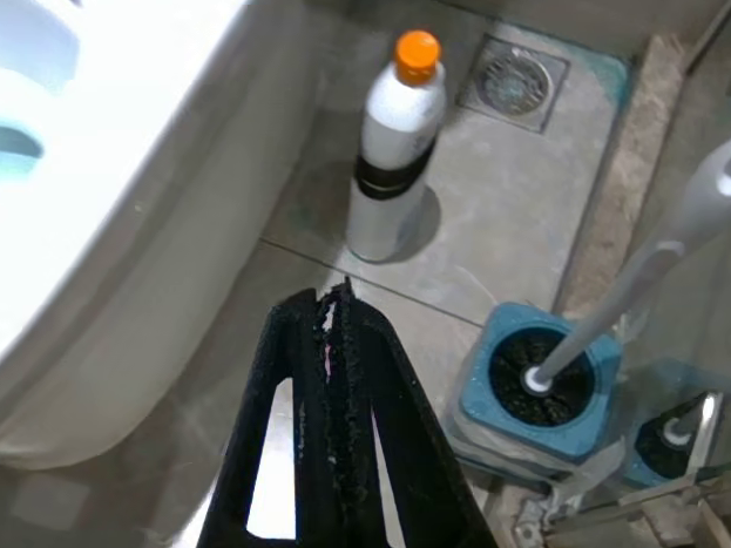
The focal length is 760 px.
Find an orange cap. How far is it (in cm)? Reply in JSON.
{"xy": [417, 51], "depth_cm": 55.3}
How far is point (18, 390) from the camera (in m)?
0.38
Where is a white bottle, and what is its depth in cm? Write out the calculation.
Pixel: (401, 115)
Opposite edges: (360, 137), (431, 154)
Apparent size = √((431 − 360)² + (154 − 137)²) = 73 px
Real size ≈ 6.1 cm
Distance from the camera = focal length × real size / apparent size = 760 × 6.1 / 73 = 63.5 cm
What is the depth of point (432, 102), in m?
0.58
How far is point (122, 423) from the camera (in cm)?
71.2
